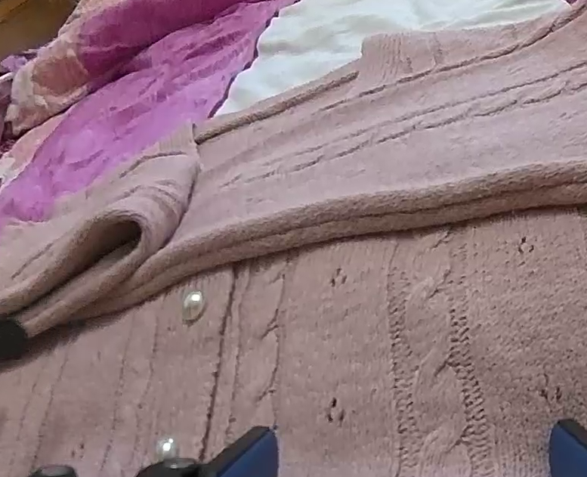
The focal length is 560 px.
Operator: Identify the one closer to the camera: the spot at pixel (478, 205) or the spot at pixel (333, 12).
Robot: the spot at pixel (478, 205)
Operator: I want the one farther from the camera, the spot at pixel (390, 159) or the spot at pixel (305, 346).
Robot: the spot at pixel (390, 159)
Operator: Please identify which of the spot at pixel (324, 301) and the spot at pixel (518, 330) is nearest the camera.
Robot: the spot at pixel (518, 330)
